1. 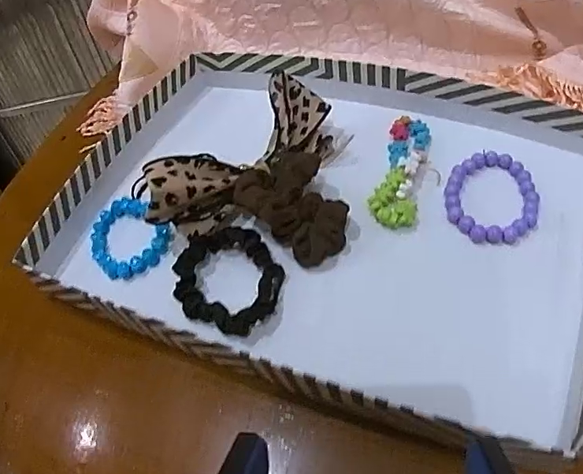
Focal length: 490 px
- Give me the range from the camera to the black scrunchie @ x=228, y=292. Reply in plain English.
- That's 0.268 metres.
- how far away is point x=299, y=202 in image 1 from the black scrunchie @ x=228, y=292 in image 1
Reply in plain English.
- My estimate is 0.063 metres.
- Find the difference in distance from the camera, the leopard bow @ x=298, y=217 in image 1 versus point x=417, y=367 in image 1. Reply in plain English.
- Just about 0.044 metres.
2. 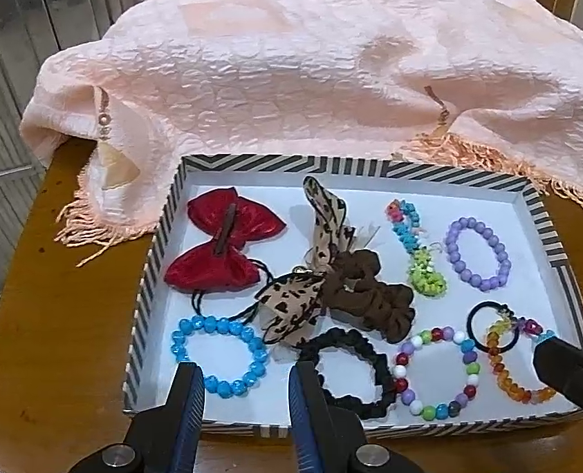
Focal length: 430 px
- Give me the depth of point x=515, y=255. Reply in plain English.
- I'd say 0.350 metres.
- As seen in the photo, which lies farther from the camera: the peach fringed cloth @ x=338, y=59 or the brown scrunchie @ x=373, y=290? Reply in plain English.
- The peach fringed cloth sits farther back.
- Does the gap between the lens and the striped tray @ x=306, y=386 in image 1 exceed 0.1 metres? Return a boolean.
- True
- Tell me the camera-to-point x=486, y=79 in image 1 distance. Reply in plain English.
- The depth is 0.363 metres.
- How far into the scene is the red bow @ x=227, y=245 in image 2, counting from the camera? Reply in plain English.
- Roughly 0.320 metres from the viewpoint.
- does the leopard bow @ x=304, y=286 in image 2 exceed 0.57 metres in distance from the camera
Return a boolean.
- False
